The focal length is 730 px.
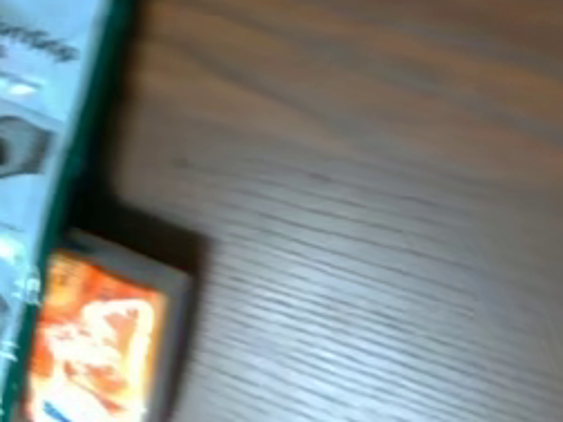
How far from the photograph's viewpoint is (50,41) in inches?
8.74

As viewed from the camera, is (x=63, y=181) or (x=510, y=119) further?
(x=63, y=181)

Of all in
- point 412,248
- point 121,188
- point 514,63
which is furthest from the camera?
point 121,188

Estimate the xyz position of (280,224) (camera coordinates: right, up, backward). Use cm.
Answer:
(-0.1, -0.5, -23.6)

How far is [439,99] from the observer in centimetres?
21.2

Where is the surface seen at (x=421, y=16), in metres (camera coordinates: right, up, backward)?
(0.037, 0.052, -0.208)

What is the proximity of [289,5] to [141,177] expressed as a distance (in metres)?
0.076

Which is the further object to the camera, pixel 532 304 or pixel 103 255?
pixel 103 255

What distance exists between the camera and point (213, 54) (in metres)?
0.231

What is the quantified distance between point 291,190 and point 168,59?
58 mm

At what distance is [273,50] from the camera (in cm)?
22.4

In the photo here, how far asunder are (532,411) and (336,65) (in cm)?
11.8

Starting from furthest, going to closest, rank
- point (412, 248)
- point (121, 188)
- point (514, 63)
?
point (121, 188)
point (412, 248)
point (514, 63)

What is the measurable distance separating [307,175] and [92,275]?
0.252 feet

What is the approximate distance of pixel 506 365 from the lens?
0.223 meters

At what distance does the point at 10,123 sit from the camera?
0.748 ft

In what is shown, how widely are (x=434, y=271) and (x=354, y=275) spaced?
2.4 centimetres

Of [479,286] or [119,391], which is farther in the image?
[119,391]

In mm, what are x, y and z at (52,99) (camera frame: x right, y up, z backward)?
(-72, 35, -225)

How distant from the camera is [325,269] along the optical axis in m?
0.235

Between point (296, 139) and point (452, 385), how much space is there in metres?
0.090

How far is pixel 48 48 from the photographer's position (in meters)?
0.222

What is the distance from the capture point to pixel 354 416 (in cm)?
24.4
